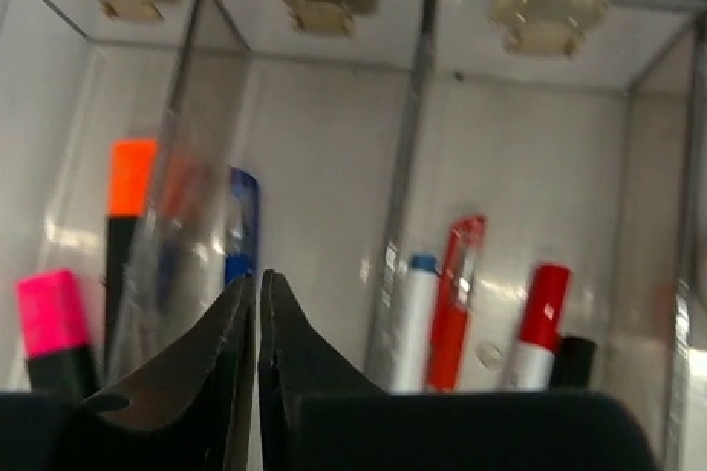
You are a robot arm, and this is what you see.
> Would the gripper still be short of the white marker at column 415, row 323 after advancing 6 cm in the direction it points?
No
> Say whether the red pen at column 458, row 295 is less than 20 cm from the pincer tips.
Yes
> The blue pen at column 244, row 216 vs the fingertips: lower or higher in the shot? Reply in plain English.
The blue pen at column 244, row 216 is higher in the shot.
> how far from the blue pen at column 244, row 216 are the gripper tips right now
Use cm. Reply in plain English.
The distance from the fingertips to the blue pen at column 244, row 216 is 10.0 cm.
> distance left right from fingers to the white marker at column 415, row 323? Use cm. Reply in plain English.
The sideways correction needed to align the end effector with the white marker at column 415, row 323 is 5.5 cm to the right.
